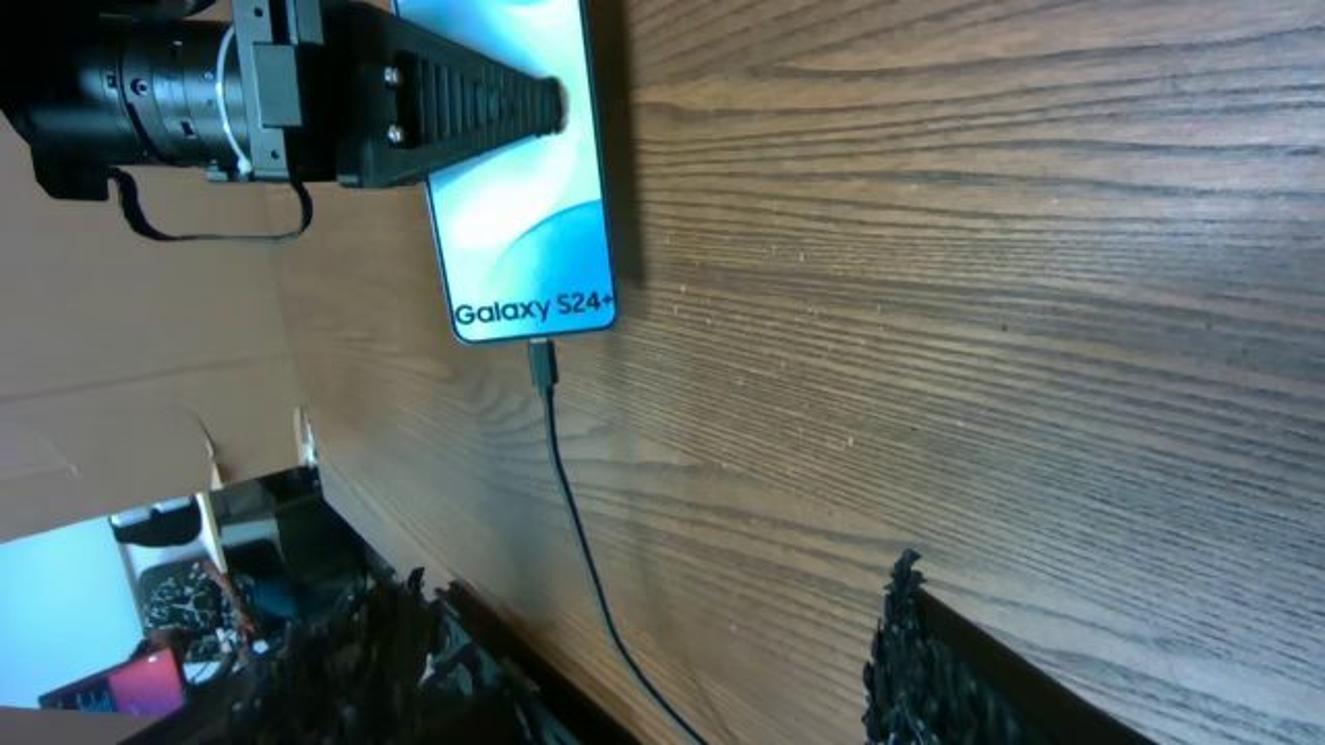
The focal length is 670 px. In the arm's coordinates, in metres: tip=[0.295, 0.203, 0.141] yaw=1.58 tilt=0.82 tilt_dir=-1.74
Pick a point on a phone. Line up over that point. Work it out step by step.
Phone: pixel (518, 210)
Going straight down, the gripper lands at: (1038, 384)
Error right in the image ≈ -0.193 m
Error up in the image ≈ 0.043 m
Image right, in the arm's axes = (cos(yaw), sin(yaw)) = (cos(1.58), sin(1.58)) = (-0.009, 1.000)
Image up, in the arm's axes = (-sin(yaw), cos(yaw)) = (-1.000, -0.009)
Move = error right × image right + error up × image up = -0.193 × (-0.009, 1.000) + 0.043 × (-1.000, -0.009) = (-0.041, -0.193) m
Goal = tip + move = (0.295, 0.203) + (-0.041, -0.193) = (0.254, 0.010) m
Length of the move = √((-0.041)² + (-0.193)²) = 0.197 m
Lined up before moving (within 0.02 m)? 0.197 ≥ 0.02, so no
